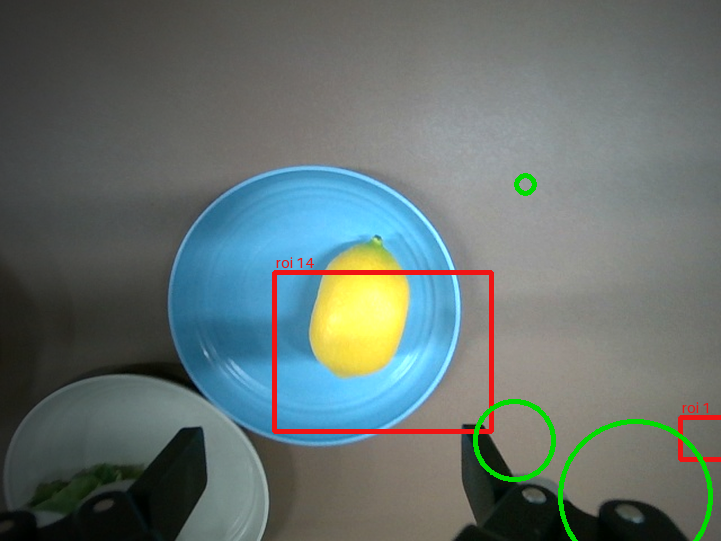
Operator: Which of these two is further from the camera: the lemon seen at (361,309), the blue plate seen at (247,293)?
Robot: The blue plate.
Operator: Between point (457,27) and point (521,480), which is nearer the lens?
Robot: Point (457,27).
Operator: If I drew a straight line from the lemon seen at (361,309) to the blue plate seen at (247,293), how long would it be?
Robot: 9.9cm.
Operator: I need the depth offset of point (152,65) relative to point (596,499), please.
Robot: -6.8cm.
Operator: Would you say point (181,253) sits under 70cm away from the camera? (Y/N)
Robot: Y.
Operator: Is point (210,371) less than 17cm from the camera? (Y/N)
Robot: N.
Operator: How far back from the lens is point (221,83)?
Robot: 29.0cm.
